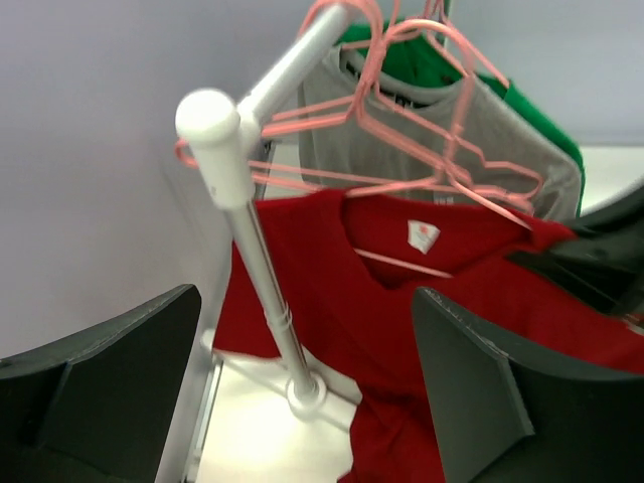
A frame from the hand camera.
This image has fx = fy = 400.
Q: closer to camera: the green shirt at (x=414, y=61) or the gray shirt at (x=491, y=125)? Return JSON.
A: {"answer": "gray shirt"}
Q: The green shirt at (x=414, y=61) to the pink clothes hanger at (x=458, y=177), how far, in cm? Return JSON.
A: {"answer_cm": 15.9}
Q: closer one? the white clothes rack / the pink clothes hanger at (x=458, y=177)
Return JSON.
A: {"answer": "white clothes rack"}
